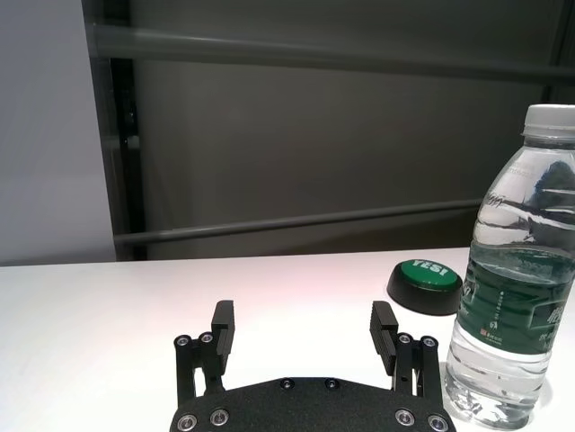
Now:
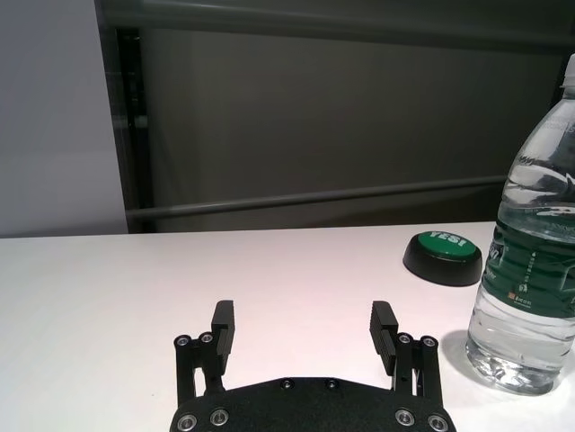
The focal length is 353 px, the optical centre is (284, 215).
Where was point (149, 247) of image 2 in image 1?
[136, 275]
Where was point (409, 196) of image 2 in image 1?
[398, 219]
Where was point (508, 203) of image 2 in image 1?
[477, 243]
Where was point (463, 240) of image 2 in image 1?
[444, 269]
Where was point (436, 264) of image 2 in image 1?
[418, 293]
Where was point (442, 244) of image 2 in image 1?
[424, 273]
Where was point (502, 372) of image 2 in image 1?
[479, 406]
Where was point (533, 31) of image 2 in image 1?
[513, 62]
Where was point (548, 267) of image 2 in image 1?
[516, 306]
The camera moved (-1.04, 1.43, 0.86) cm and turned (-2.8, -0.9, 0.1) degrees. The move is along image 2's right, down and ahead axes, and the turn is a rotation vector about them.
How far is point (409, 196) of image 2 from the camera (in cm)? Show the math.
Match in image 1: (398, 219)
Lens distortion: small
Corrected for the turn = (398, 219) rotated by (2.8, 0.9, -0.1) degrees = (404, 202)
Disparity in y = 202 - 196 = 6 px, too small to triangulate
Depth by eye: about 103.7 cm
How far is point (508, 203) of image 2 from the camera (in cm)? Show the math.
Match in image 1: (477, 243)
Lens distortion: small
Corrected for the turn = (477, 243) rotated by (2.8, 0.9, -0.1) degrees = (484, 226)
Disparity in x = 484 - 508 = -24 px
Pixels from centre = 484 - 284 = 200 px
Depth = (focal length * move right - pixels from centre * move ahead) / disparity = (353 * (-1.04) - 200 * 0.86) / (-24) = (-367.12 - 172) / (-24) = -539.12 / (-24) = 22.5 cm
